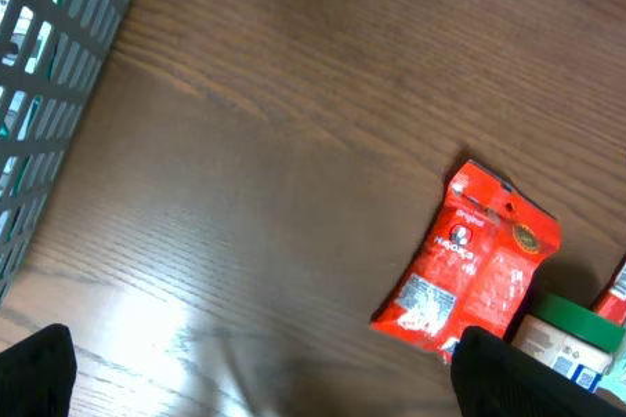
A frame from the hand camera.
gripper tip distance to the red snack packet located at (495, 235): 34.0 cm
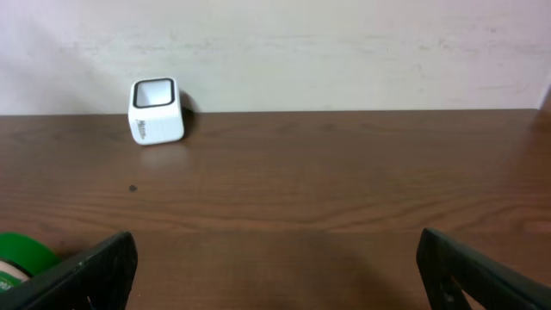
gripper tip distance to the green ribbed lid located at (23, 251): 25.2 cm
